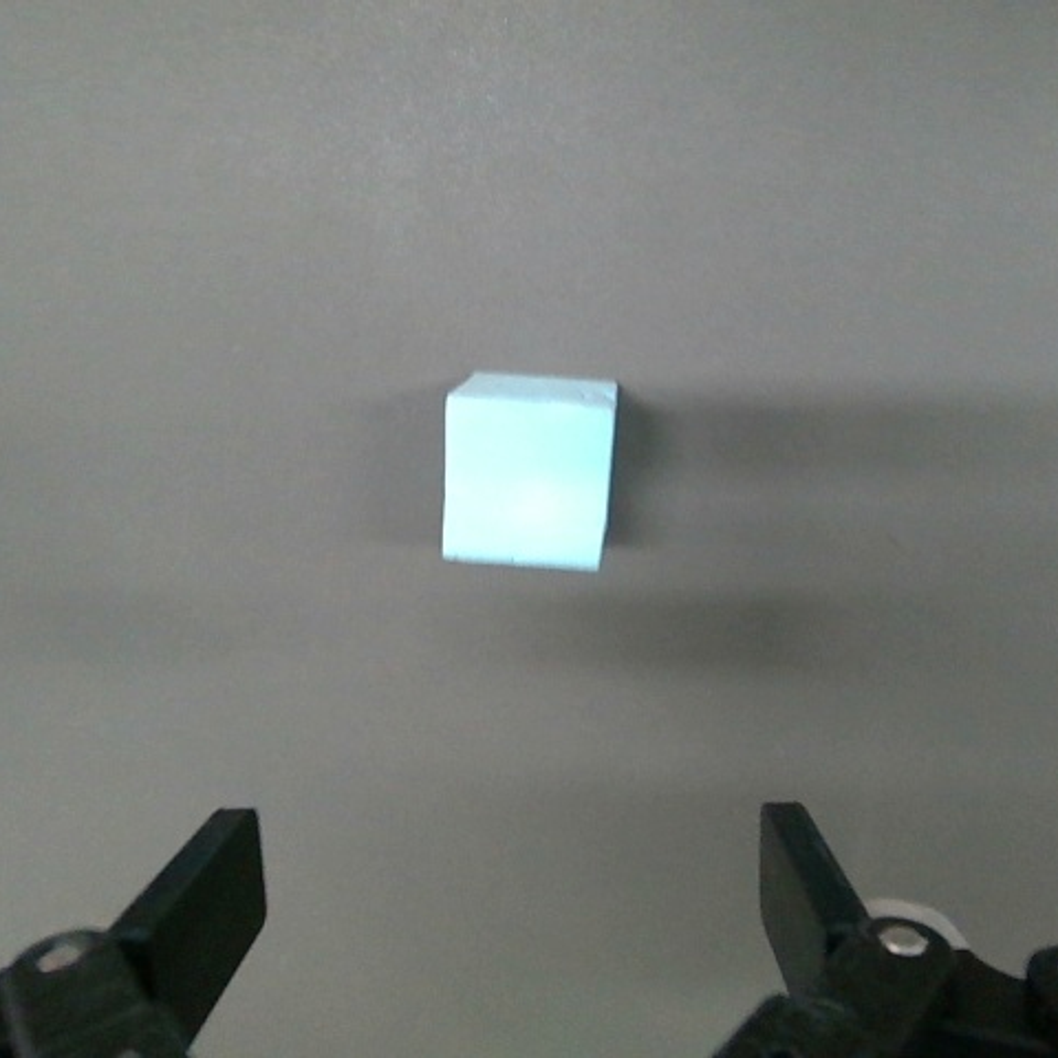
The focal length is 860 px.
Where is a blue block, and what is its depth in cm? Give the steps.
Location: (530, 439)
Edges: (446, 465), (609, 476)
Span in pixels = √((609 - 446)² + (476 - 465)²) = 163 px
Actual span ≈ 5.8 cm
Depth = focal length × actual span / span in pixels = 860 × 5.8 / 163 = 30.6 cm
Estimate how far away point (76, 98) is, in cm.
32.5
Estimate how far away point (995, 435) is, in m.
0.345
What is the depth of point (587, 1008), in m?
0.454
